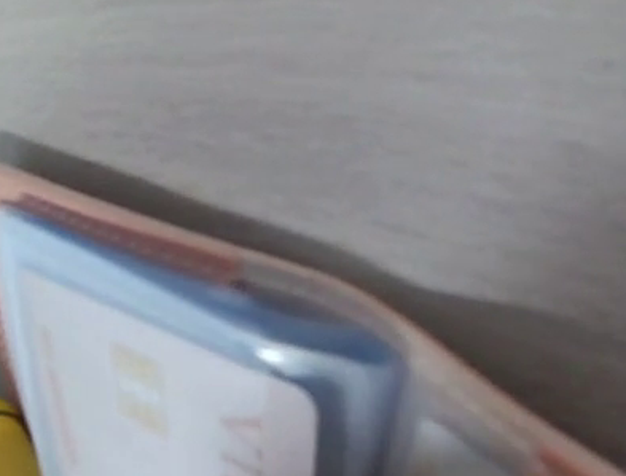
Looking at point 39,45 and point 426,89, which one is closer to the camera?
point 426,89

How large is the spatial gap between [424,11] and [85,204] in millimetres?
58

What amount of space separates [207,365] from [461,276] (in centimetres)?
3.0

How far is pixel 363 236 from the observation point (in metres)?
0.074

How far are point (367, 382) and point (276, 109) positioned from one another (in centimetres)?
3.2

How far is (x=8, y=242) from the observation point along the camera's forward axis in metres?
0.097

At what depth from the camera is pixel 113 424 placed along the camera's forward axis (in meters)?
0.092

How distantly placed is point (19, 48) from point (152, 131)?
0.107 ft

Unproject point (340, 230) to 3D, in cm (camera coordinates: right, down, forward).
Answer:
(0.3, -0.1, 7.5)

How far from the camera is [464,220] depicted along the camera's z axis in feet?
0.218

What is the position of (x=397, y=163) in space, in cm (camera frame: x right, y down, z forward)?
(0.9, -0.8, 6.9)

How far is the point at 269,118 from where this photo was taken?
0.076 meters

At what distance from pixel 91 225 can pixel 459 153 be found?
0.053m

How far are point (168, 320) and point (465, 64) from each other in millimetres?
44

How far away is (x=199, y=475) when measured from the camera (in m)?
0.082

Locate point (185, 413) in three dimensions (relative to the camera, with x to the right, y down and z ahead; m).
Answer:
(-0.016, 0.021, 0.080)

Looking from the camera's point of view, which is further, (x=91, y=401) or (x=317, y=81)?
(x=91, y=401)

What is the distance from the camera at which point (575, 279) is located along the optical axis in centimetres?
6.2

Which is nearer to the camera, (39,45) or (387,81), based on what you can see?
(387,81)

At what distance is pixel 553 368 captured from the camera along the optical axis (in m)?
0.065

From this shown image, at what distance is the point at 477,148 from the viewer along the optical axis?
0.208 ft
